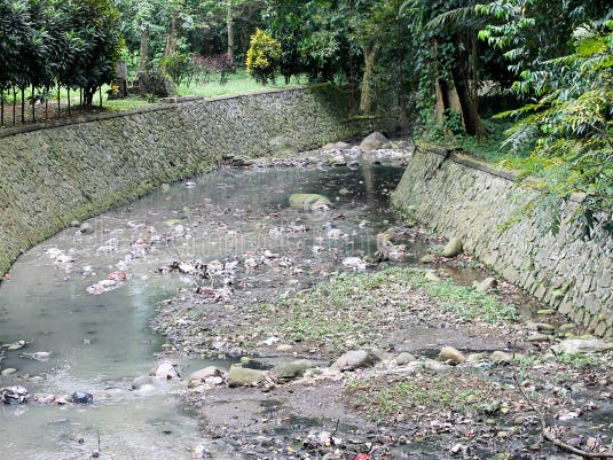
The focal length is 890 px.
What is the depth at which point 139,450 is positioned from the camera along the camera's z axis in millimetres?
7193

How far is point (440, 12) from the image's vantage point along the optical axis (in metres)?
17.2

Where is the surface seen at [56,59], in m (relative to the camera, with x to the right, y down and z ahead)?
(-5.26, -3.60, 18.46)

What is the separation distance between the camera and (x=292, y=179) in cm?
2329

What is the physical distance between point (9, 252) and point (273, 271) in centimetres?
409

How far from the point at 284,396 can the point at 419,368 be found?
1.34 m

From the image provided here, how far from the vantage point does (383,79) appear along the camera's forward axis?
3130 centimetres

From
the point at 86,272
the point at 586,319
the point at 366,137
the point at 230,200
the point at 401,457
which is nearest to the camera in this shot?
the point at 401,457

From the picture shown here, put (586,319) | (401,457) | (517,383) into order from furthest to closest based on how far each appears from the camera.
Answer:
1. (586,319)
2. (517,383)
3. (401,457)

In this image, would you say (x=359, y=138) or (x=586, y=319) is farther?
(x=359, y=138)

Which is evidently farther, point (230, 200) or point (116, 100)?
point (116, 100)

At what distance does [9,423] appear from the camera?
25.4ft

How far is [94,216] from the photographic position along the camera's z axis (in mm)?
17658

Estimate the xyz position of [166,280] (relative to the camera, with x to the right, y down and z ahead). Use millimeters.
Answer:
(-2036, 735, 12889)

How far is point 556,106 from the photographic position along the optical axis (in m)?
9.09

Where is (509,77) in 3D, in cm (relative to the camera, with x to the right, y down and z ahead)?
(465, -351, 2086)

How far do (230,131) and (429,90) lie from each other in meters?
8.86

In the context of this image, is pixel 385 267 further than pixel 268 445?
Yes

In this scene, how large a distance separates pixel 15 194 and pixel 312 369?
8.03m

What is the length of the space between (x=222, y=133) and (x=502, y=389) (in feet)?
63.5

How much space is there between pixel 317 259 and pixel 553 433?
7.32m

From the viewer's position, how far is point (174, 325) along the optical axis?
1074cm

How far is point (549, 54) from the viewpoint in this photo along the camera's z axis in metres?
13.4
